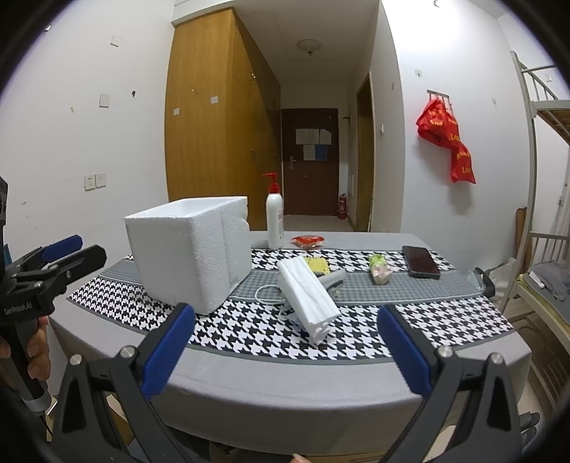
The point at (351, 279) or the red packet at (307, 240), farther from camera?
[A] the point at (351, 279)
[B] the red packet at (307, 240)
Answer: [B]
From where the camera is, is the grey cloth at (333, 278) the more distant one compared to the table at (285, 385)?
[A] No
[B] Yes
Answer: [B]
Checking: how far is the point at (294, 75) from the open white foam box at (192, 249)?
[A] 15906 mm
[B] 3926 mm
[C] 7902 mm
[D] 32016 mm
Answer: [B]
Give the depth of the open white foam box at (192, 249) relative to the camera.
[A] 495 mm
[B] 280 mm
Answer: [B]
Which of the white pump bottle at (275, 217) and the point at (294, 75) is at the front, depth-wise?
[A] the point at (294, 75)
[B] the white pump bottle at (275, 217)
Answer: [B]
